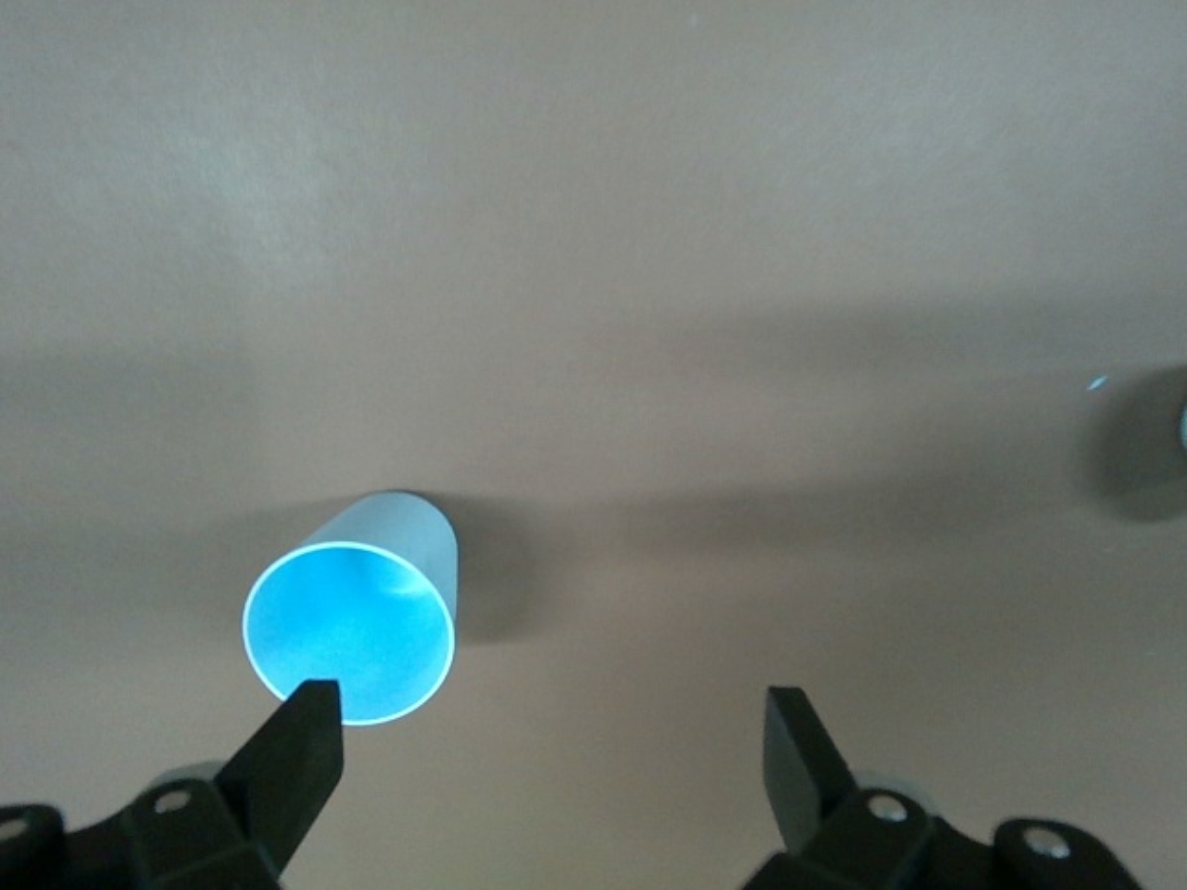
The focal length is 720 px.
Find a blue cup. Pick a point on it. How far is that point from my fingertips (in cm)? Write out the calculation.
Where the fingertips would meet: pixel (554, 724), depth ≈ 16.4 cm
Blue cup: pixel (357, 610), depth ≈ 32.1 cm
Forward = object depth - fingertip depth = 32.1 - 16.4 = 15.7 cm
Right of the fingertips ≈ -9.8 cm
Down from the fingertips ≈ 0.8 cm
Total distance = √(forward² + right² + down²) = √(15.7² + (-9.8)² + 0.8²) = 18.5 cm
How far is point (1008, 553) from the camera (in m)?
0.359
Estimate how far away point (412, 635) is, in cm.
31.3
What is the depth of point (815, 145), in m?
0.301
